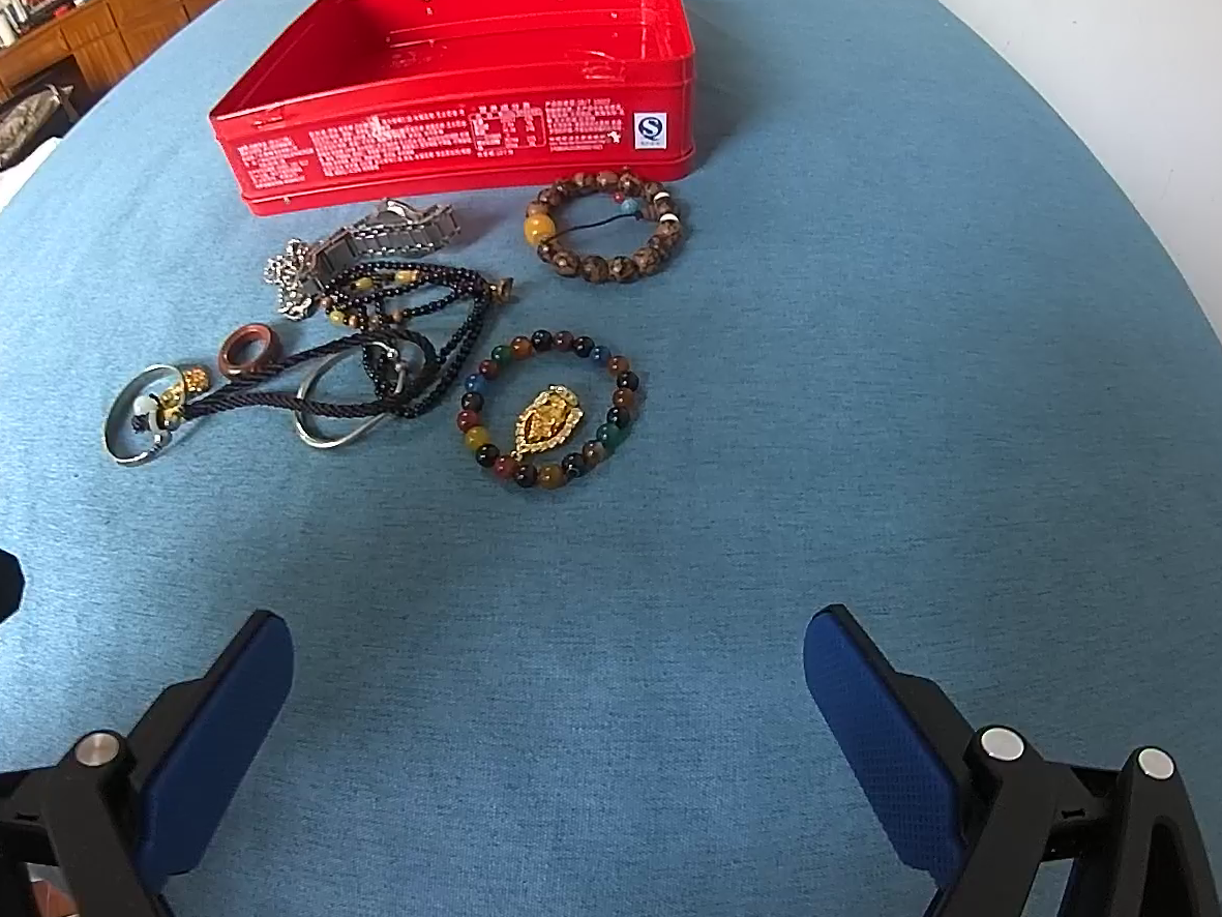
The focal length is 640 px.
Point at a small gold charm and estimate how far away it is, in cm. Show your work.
Pixel: (550, 414)
Opposite edges: (515, 455), (575, 395)
Size in the image = √((575 - 515)² + (455 - 395)²) = 85 px
Real size ≈ 2.9 cm
Distance from the camera = focal length · real size / size in the image = 640 · 2.9 / 85 = 21.8 cm
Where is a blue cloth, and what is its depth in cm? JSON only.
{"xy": [550, 806], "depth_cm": 14.8}
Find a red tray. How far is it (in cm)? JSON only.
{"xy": [430, 106], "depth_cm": 26.4}
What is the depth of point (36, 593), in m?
0.193
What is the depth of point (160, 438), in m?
0.226
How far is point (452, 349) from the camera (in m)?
0.236
